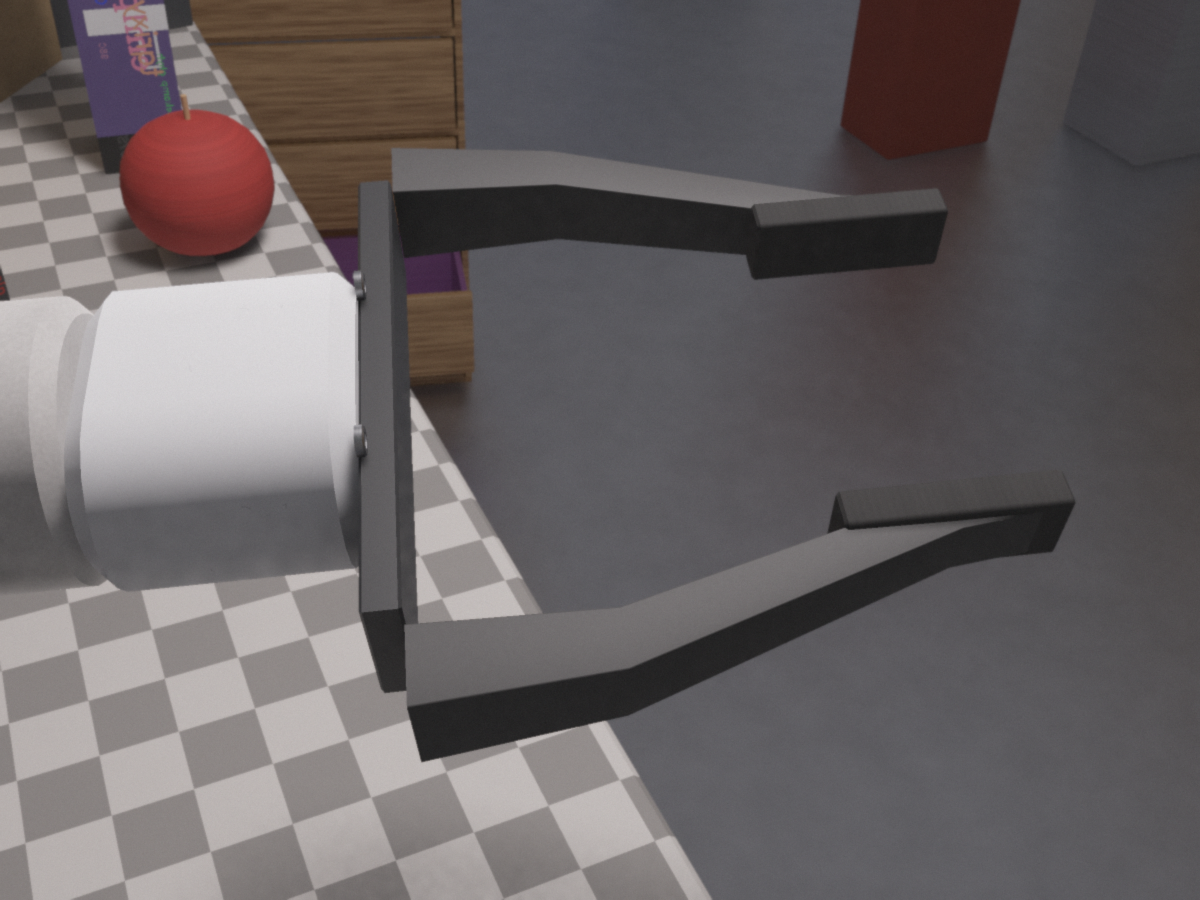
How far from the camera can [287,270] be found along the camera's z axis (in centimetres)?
56.1

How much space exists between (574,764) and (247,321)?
0.634 feet

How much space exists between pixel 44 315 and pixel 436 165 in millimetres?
78

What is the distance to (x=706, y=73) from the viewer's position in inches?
121.20

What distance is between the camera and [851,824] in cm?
141.5

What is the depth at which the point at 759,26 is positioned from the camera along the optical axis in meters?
3.340

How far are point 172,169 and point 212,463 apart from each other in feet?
1.224

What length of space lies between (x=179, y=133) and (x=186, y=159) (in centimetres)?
1.3

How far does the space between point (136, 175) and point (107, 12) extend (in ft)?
0.333

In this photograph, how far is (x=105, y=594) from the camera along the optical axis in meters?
0.403

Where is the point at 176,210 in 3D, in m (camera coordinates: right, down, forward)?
(-0.174, -0.098, 0.531)

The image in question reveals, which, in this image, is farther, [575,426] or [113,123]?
[575,426]

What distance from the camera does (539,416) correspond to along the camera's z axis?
1981mm

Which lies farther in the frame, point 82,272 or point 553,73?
point 553,73

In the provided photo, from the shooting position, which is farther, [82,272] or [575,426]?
[575,426]

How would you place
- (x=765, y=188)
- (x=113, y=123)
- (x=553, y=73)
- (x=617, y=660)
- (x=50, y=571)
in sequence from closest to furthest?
(x=617, y=660) < (x=50, y=571) < (x=765, y=188) < (x=113, y=123) < (x=553, y=73)

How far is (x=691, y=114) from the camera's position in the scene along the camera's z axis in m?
2.888

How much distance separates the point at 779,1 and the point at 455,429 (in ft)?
6.790

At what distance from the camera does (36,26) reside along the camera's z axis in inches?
27.76

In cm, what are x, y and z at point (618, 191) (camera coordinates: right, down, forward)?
(0.3, -4.8, 24.2)

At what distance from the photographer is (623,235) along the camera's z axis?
25.0 cm

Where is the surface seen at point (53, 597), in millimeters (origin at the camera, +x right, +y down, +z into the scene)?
(-169, 46, 401)

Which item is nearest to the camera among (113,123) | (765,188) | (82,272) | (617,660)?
(617,660)
